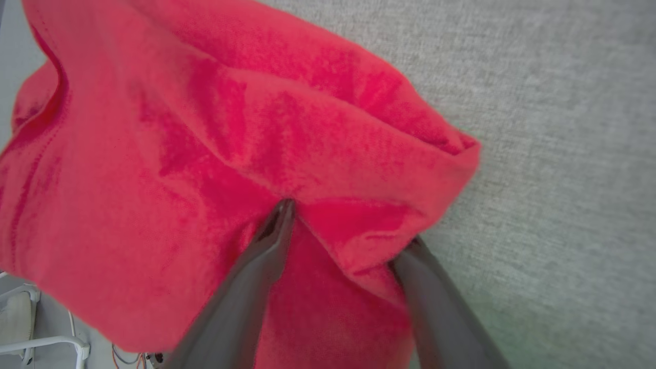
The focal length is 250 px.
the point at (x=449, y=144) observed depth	8 cm
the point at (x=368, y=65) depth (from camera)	8 cm
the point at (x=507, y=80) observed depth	7 cm
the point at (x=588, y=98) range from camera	7 cm
